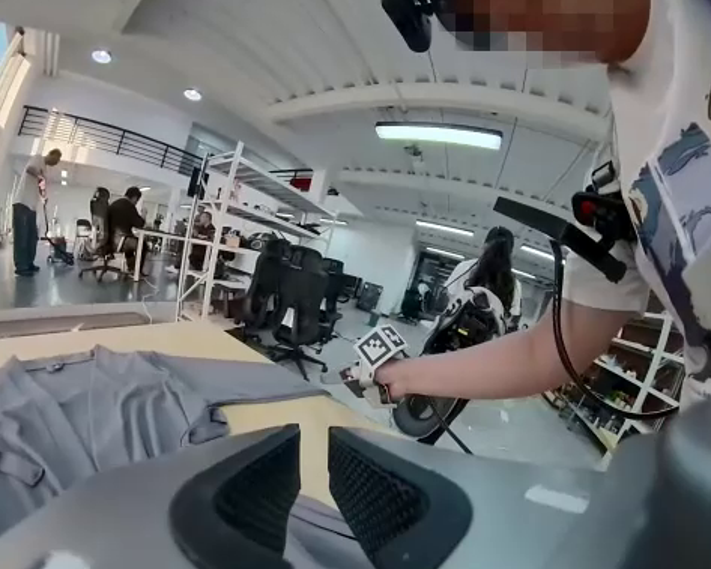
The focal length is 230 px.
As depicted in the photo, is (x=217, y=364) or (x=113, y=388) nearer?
(x=113, y=388)

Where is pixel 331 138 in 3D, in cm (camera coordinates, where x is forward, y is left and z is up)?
(307.3, 27.4, 212.4)

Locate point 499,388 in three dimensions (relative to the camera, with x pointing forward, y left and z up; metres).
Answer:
(0.339, -0.250, -0.164)

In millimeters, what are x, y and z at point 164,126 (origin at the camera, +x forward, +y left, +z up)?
(4999, 5646, 5364)

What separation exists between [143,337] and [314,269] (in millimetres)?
1321

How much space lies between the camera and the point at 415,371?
411 millimetres

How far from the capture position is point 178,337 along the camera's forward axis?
51.8 centimetres

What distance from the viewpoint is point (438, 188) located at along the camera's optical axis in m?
3.55

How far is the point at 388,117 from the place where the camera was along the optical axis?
2.37 meters

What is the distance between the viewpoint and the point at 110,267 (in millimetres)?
2014

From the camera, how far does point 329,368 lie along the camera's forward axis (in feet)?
7.62

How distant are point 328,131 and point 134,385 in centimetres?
347.9

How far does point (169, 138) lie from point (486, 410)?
10240 millimetres

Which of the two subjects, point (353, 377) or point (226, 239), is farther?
point (226, 239)

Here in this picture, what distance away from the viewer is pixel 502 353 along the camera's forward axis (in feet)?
1.15

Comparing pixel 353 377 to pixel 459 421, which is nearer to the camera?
pixel 353 377

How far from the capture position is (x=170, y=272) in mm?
3322

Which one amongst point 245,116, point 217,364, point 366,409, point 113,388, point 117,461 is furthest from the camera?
point 245,116

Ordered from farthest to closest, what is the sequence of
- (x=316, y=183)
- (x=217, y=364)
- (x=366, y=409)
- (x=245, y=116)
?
(x=316, y=183) → (x=245, y=116) → (x=366, y=409) → (x=217, y=364)

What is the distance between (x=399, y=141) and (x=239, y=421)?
339.1cm

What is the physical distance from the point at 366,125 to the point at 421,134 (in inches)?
36.29

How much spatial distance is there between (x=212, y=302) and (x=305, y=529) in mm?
2182

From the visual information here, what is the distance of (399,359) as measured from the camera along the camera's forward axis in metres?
0.44
